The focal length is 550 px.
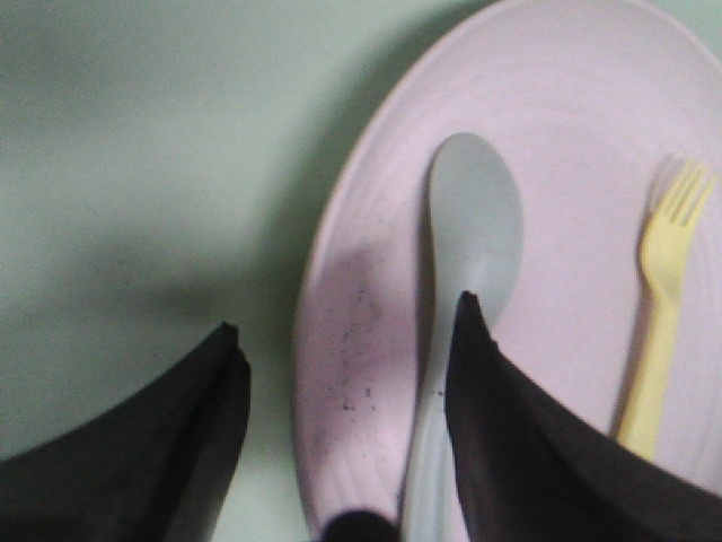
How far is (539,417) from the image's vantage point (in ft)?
0.277

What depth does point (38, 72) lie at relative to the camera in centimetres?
12.1

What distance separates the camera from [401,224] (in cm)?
15.4

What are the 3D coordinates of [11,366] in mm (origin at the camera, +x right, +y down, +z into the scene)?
(-75, 26, 119)

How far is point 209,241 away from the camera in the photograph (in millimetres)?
138

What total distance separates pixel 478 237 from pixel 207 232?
0.244ft

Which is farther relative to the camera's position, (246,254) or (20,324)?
(246,254)

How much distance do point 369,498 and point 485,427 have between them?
6.6 centimetres

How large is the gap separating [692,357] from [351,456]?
0.167m

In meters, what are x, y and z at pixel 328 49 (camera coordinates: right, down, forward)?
(-0.009, -0.054, 0.153)

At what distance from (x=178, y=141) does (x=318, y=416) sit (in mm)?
75

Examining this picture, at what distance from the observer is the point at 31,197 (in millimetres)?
120

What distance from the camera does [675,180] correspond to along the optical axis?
225 millimetres

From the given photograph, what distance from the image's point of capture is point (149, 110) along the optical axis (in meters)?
0.132

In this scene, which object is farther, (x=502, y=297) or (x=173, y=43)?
(x=502, y=297)

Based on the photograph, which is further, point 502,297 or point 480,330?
point 502,297

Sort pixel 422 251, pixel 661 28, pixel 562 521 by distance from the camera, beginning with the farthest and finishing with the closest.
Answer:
pixel 661 28, pixel 422 251, pixel 562 521

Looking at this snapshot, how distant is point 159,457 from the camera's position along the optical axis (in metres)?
0.077

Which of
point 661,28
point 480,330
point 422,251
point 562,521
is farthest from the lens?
point 661,28

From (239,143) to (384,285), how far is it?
54mm

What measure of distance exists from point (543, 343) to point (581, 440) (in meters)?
0.119

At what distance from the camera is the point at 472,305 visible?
0.411 ft

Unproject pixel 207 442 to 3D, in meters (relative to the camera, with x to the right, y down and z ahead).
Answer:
(-0.027, 0.034, 0.096)
